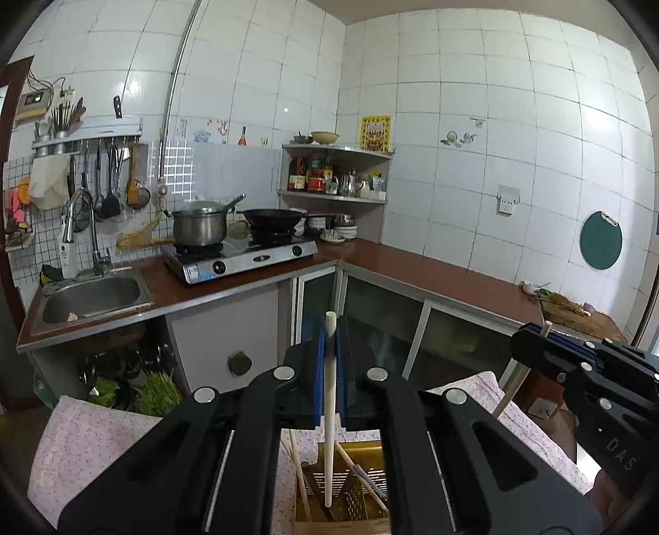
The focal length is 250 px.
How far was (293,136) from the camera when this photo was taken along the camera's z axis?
162.0 centimetres

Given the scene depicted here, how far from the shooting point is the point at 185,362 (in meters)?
0.834

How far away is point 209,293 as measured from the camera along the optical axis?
826mm

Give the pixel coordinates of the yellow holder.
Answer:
(363,486)

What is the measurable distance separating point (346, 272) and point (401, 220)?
632mm

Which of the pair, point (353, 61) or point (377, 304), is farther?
point (353, 61)

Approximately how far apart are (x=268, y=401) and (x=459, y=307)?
1092 millimetres

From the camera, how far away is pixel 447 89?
4.153 feet

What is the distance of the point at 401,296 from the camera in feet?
3.940

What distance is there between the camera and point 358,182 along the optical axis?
1640 mm

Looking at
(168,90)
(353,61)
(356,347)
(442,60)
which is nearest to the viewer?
(356,347)

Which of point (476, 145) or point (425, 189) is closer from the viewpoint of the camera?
point (476, 145)

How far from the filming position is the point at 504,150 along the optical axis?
1150mm

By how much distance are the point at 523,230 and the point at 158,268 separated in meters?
1.958

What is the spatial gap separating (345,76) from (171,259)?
193.0cm

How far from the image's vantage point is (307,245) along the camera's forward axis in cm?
128.3

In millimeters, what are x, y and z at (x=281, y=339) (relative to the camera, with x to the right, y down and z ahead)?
(-254, 407, 1294)

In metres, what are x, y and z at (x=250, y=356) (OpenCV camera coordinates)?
(-0.394, 0.468, 1.165)
